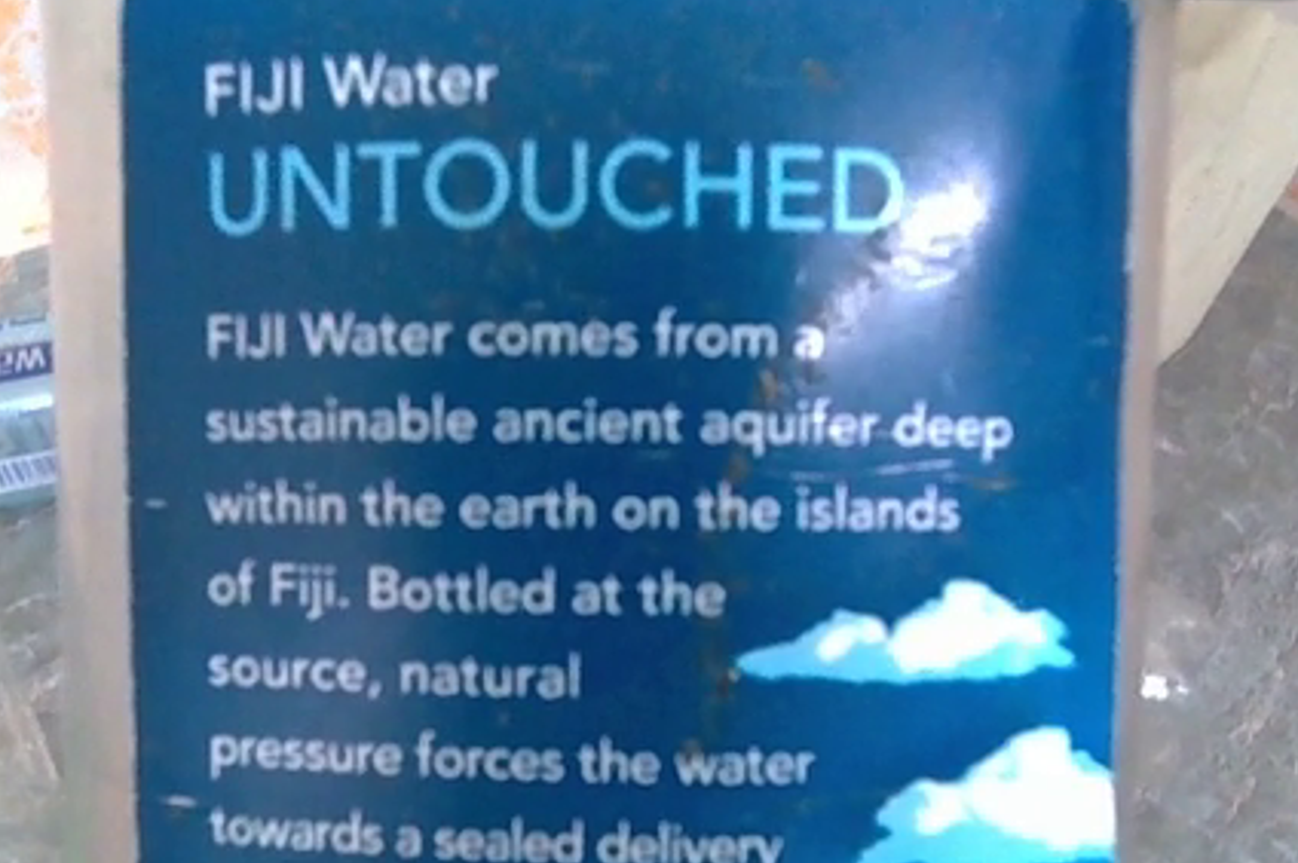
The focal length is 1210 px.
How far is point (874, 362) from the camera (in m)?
0.051
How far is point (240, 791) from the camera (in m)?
0.054
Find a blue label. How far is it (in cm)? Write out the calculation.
Location: (622, 316)
Endpoints: (133, 608), (1115, 608)
Size in pixels = 1115 - 133 = 982 px
Real size: about 4.4 cm
Depth = focal length * real size / size in pixels = 1210 * 4.4 / 982 = 5.4 cm
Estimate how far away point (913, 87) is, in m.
0.050
